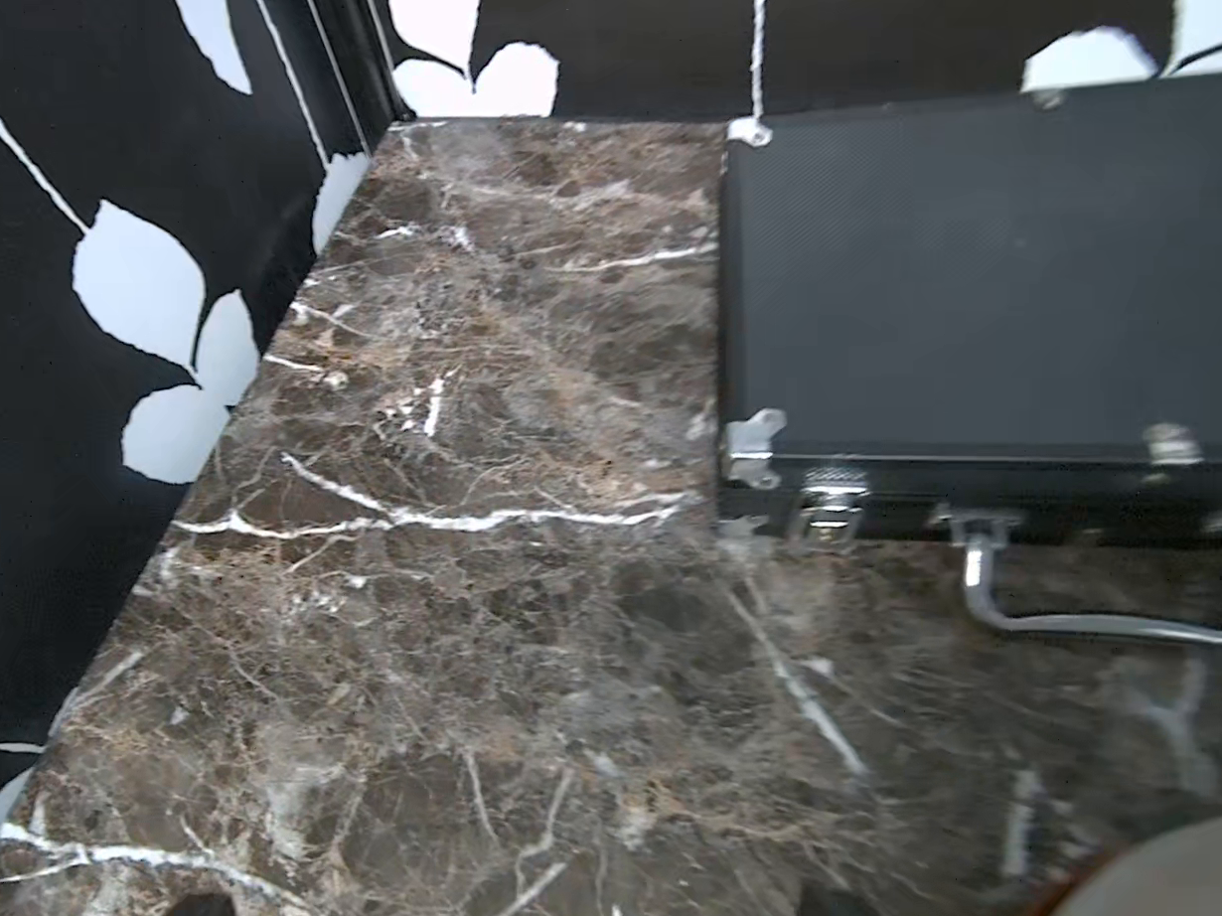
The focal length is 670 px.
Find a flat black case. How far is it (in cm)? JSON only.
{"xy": [1074, 275], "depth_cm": 27.3}
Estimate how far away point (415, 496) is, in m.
0.364
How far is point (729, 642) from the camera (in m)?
0.296
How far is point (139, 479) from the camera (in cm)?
40.3
